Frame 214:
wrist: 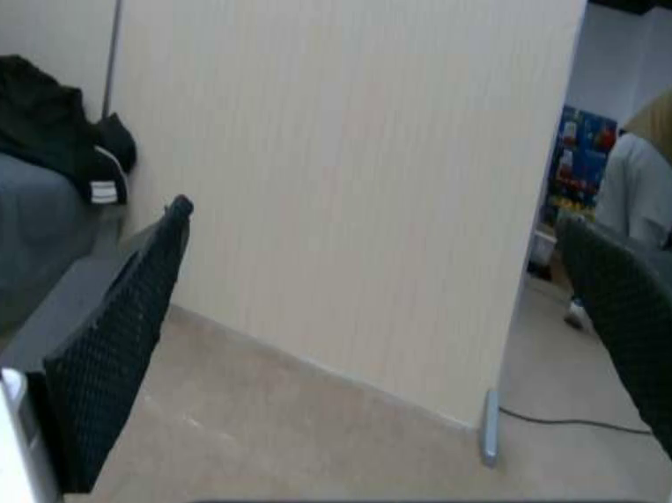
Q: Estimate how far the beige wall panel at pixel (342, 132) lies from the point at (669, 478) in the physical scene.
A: That's roughly 1.28 metres.
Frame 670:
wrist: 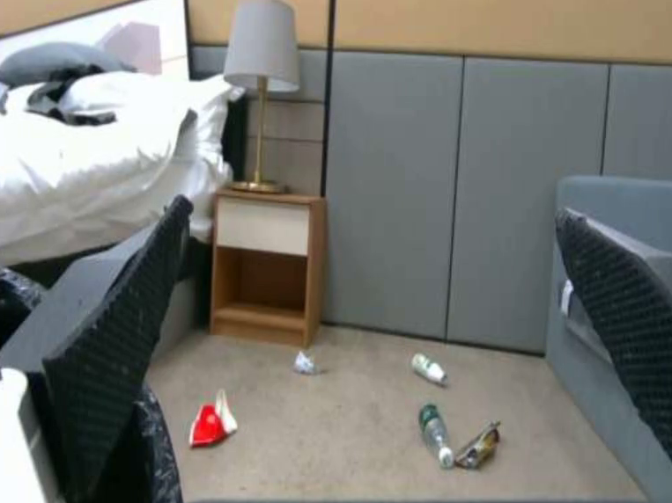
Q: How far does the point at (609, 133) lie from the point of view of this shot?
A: 1.61 metres or so.
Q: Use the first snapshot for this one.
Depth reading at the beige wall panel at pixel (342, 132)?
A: Somewhere near 1.20 metres.
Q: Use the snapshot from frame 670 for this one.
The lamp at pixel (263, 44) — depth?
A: I'd estimate 1.59 metres.
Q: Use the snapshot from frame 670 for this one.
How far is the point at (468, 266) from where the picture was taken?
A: 1.75 metres or so.
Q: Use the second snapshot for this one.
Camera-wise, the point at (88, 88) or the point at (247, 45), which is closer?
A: That would be the point at (88, 88).
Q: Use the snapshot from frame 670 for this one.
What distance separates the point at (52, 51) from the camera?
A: 1.44 metres.
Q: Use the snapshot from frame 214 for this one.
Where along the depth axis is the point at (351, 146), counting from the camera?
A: Depth: 1.20 metres.
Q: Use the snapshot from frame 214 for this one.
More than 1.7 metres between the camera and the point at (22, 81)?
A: No
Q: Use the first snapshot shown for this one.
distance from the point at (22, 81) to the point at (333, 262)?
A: Straight line: 0.96 metres.
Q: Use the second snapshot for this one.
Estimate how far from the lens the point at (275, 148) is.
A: About 1.84 metres.
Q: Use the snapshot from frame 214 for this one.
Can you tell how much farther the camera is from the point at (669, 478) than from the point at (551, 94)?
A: My estimate is 0.21 metres.
